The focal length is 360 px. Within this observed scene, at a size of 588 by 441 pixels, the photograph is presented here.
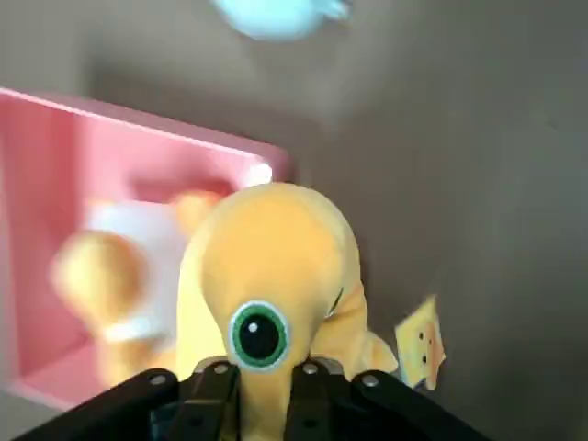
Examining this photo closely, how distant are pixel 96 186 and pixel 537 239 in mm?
451

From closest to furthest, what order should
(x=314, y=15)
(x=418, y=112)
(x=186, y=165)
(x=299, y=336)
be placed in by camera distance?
1. (x=299, y=336)
2. (x=314, y=15)
3. (x=418, y=112)
4. (x=186, y=165)

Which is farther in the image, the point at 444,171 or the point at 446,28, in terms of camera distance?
the point at 444,171

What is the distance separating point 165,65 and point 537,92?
33.1 cm

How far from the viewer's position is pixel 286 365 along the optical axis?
0.121 metres

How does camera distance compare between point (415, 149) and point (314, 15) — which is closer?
point (314, 15)

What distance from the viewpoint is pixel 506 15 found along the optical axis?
28.0 centimetres

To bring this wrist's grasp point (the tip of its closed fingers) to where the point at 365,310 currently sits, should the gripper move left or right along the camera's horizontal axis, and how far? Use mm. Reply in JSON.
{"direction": "right", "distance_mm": 42}

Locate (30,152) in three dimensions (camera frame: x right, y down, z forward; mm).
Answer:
(-242, -66, 323)

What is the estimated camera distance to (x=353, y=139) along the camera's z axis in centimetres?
33.1

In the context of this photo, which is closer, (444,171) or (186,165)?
(444,171)

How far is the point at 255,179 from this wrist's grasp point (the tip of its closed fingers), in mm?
221

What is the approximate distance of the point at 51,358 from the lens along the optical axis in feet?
1.272

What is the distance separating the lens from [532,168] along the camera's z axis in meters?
0.311

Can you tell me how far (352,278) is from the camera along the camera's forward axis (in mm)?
162

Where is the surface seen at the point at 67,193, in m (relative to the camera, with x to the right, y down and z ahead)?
(-0.241, -0.034, 0.374)

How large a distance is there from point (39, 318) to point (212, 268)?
335mm

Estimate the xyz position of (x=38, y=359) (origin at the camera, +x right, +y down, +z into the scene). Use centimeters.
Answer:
(-27.4, 14.3, 37.6)

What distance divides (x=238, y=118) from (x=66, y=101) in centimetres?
14.6

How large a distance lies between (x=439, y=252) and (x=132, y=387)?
31.3 centimetres

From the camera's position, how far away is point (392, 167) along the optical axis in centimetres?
33.3

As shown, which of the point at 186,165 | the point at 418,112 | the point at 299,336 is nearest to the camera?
the point at 299,336

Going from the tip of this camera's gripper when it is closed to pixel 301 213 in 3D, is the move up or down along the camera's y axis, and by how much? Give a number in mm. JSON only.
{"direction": "up", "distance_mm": 56}

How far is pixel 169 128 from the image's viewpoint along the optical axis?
0.298m

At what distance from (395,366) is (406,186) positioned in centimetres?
16.3

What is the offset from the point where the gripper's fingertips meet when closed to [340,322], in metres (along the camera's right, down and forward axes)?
(0.028, -0.008, 0.001)

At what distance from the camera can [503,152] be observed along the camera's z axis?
31.1 cm
